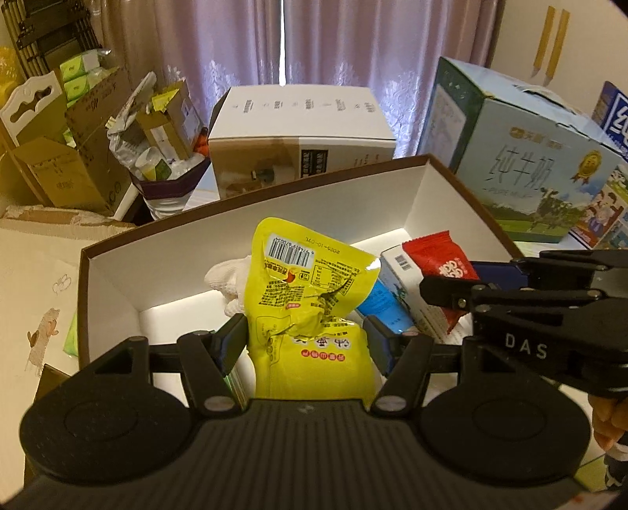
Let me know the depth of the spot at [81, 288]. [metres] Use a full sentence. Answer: The spot at [81, 288] has a depth from the camera of 0.172 m.
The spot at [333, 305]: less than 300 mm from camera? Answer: Yes
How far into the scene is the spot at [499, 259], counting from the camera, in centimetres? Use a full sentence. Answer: The spot at [499, 259] has a depth from the camera of 22.4 cm.
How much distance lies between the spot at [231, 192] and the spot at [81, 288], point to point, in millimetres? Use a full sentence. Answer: A string stretched from the spot at [231, 192] to the spot at [81, 288] would measure 180 mm.
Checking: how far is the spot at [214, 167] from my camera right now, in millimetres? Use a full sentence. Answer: The spot at [214, 167] is at a depth of 271 mm.
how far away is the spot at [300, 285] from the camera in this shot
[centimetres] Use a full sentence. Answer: The distance from the camera to the spot at [300, 285] is 15.8 cm.
